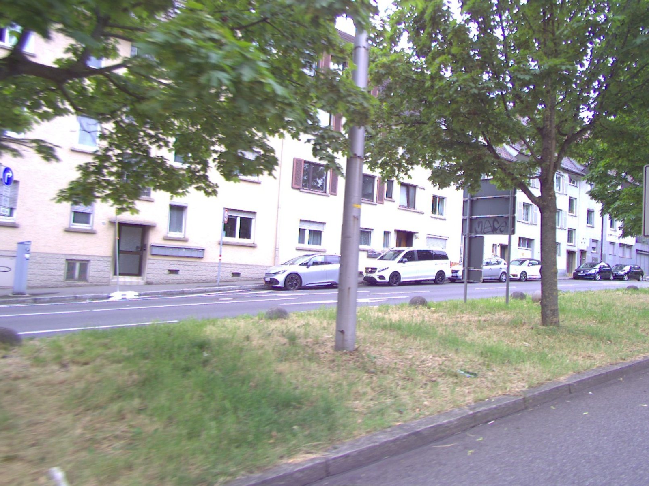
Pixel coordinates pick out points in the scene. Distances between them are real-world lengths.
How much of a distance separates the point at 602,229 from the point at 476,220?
36.0m

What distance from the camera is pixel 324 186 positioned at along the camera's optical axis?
21.7m

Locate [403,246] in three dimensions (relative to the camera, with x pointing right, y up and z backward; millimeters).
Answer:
(4025, -191, -20048)

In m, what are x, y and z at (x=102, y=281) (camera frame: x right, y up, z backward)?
(-8.75, -1.47, -16.41)

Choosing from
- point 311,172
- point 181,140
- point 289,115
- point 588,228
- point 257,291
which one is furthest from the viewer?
point 588,228

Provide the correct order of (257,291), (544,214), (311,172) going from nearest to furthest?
(544,214), (257,291), (311,172)

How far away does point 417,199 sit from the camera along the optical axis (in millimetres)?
24969

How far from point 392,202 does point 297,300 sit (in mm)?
13696

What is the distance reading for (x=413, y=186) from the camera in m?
24.9

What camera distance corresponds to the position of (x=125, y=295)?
1403 centimetres

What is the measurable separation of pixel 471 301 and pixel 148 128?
25.9 feet

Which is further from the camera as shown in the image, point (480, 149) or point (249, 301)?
point (249, 301)

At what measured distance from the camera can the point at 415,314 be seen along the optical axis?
815cm

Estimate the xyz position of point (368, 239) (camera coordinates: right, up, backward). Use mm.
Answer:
(2599, 178, -23200)

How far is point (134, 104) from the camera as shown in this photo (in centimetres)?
253

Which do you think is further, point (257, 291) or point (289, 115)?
point (257, 291)

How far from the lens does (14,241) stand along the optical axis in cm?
1517

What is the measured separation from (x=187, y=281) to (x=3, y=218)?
21.5ft

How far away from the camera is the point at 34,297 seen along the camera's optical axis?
1306cm

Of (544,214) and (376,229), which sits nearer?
(544,214)

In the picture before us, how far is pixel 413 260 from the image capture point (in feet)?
65.9

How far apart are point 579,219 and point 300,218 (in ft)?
98.6

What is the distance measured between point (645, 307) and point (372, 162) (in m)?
7.55
